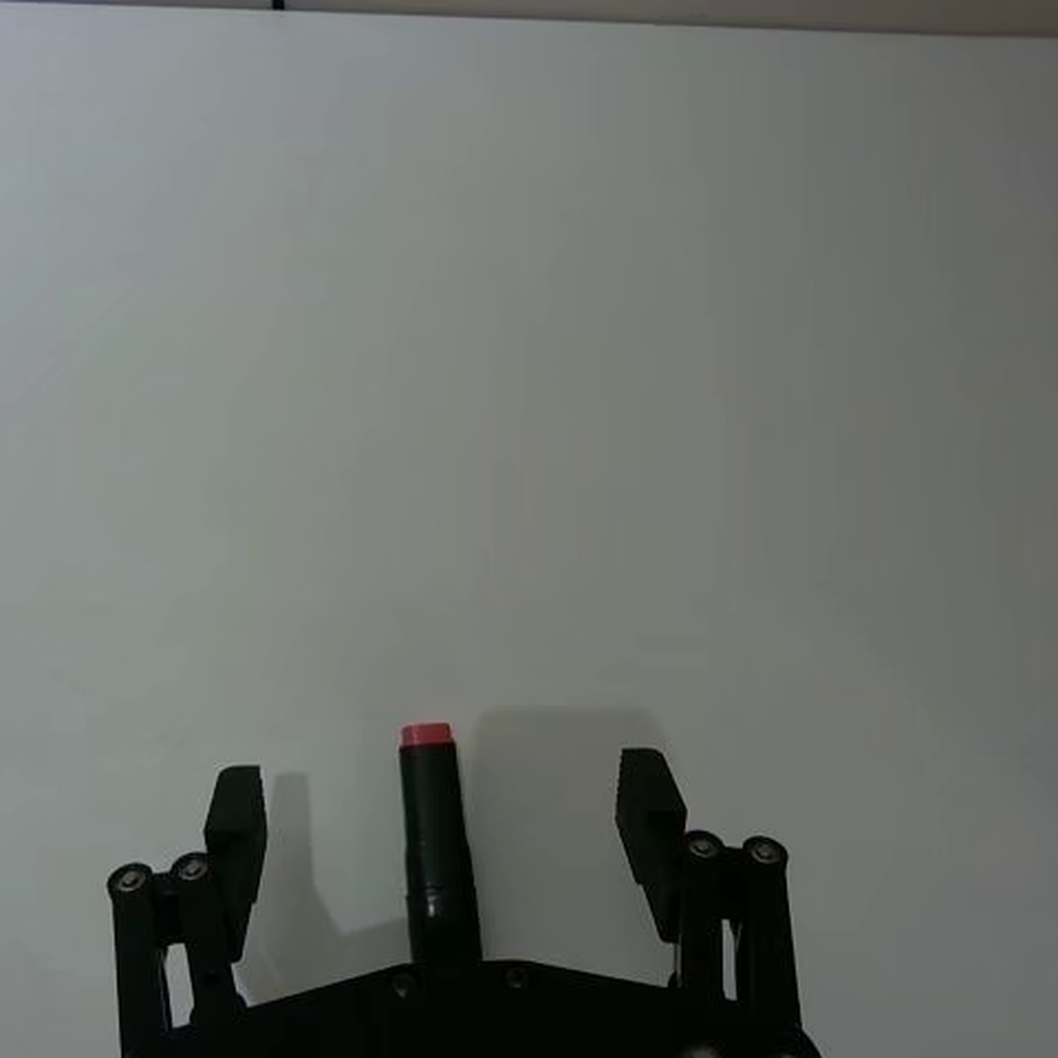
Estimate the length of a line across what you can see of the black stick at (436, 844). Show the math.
Physical span ~ 1.5 cm
Edge pixels: (406, 847), (467, 842)
Span in pixels = sqrt((467 - 406)**2 + (847 - 842)**2) = 61 px
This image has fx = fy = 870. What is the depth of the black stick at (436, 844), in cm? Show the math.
Depth = focal length * physical span / span in pixels = 870 * 1.5 / 61 = 21.4 cm
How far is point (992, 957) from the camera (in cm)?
23.8
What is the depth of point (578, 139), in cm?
31.7
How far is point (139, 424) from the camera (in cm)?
25.9
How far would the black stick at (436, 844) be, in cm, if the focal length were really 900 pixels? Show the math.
Depth = focal length * physical span / span in pixels = 900 * 1.5 / 61 = 22.1 cm
